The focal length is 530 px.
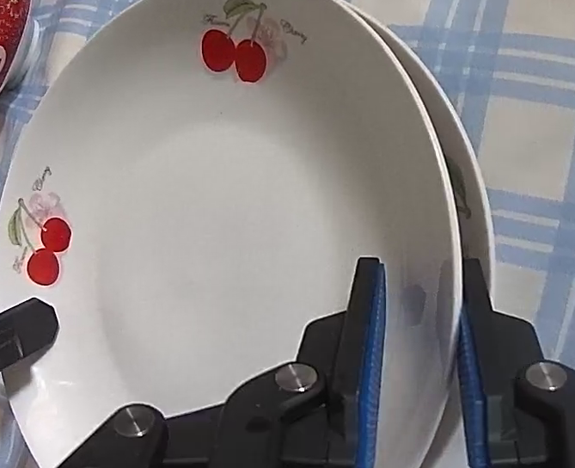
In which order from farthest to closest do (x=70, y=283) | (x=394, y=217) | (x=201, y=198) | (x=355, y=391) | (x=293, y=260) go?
1. (x=70, y=283)
2. (x=201, y=198)
3. (x=293, y=260)
4. (x=394, y=217)
5. (x=355, y=391)

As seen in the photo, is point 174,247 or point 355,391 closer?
point 355,391

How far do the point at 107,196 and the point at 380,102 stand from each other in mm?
119

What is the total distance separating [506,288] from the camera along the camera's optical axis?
14.8 cm

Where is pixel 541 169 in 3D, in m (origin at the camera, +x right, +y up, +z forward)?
(0.075, 0.018, 0.144)

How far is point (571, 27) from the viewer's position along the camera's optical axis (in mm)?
139

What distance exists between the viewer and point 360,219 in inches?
5.77

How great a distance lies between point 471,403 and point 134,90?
16.1 centimetres

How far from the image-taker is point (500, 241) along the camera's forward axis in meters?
0.149

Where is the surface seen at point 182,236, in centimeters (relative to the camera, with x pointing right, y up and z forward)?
(-3.6, -0.2, 18.2)

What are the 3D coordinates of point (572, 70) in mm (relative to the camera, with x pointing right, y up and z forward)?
(86, 49, 139)

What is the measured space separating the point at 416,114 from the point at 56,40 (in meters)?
0.219

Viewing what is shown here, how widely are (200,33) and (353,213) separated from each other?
3.25 inches

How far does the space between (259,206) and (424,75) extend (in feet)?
0.223

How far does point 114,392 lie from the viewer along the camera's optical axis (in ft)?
0.591

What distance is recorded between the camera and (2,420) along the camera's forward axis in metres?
0.250

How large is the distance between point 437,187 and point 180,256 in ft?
0.324

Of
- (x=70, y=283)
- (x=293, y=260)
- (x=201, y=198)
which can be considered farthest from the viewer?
(x=70, y=283)

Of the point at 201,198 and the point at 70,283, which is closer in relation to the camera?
the point at 201,198

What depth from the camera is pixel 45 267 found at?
0.201 metres

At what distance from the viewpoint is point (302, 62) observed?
15.3cm

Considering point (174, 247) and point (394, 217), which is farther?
point (174, 247)

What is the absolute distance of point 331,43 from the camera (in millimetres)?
142
